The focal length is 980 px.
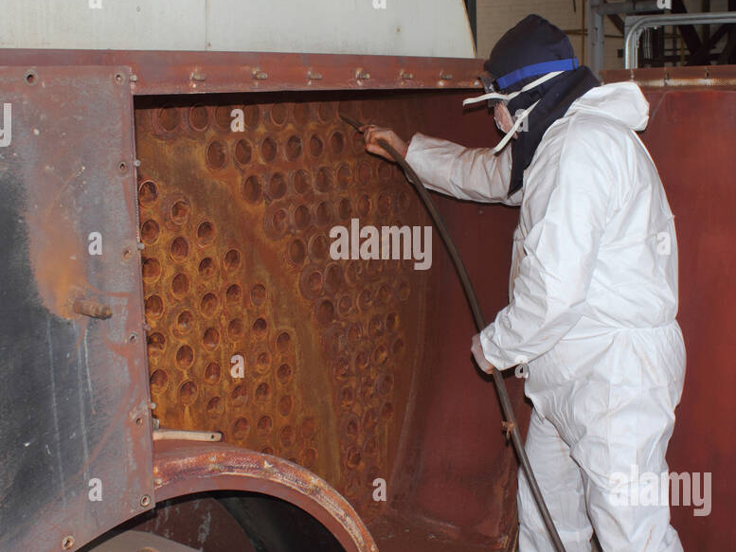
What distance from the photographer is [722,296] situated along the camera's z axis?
2.59m

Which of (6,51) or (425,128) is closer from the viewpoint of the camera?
(6,51)

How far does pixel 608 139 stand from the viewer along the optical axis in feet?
8.19

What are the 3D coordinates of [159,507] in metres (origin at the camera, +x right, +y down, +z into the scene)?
(-0.50, 0.55, 2.33)

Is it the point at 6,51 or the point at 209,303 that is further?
the point at 209,303

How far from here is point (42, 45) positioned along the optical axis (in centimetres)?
158

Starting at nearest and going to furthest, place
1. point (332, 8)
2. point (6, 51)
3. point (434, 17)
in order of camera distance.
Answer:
point (6, 51)
point (332, 8)
point (434, 17)

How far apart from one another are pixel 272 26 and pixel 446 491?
5.40ft

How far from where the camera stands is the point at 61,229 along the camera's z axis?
1429 mm

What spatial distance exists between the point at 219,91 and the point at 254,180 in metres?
0.61

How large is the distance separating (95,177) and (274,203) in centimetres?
97

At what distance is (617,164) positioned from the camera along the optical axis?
249 centimetres

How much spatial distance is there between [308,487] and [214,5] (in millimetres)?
966

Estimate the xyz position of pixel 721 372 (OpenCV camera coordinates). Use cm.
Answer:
(95, 26, 261)

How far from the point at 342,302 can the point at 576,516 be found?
100 cm

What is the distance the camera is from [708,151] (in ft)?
8.45

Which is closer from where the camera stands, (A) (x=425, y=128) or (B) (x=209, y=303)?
(B) (x=209, y=303)

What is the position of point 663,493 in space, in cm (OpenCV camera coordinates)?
(78, 58, 258)

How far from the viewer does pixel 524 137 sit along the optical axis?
262cm

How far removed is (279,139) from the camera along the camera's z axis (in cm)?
245

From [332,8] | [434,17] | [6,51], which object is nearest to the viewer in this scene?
[6,51]

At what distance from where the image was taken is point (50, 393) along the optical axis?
1425mm

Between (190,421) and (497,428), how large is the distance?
119cm
